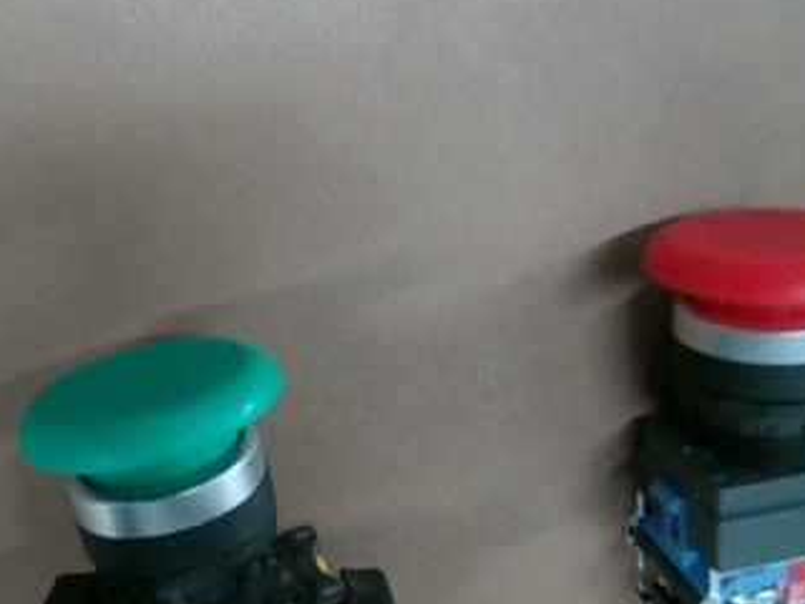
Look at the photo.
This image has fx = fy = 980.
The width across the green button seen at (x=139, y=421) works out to four centimetres.
